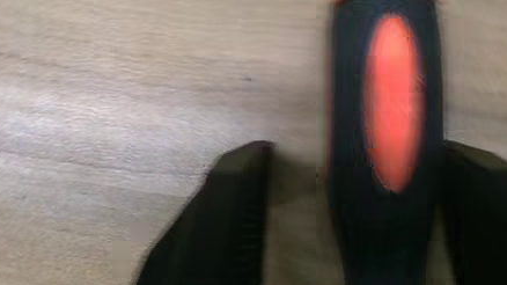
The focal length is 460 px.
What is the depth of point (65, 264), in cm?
10.5
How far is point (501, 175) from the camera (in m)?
0.09
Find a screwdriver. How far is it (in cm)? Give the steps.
Pixel: (384, 169)
Edge pixels: (328, 170), (440, 170)
Span in the image = 440 - 328 = 112 px
Actual span: about 2.2 cm
Depth = focal length * actual span / span in the image = 460 * 2.2 / 112 = 9.0 cm
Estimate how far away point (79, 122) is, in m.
0.11
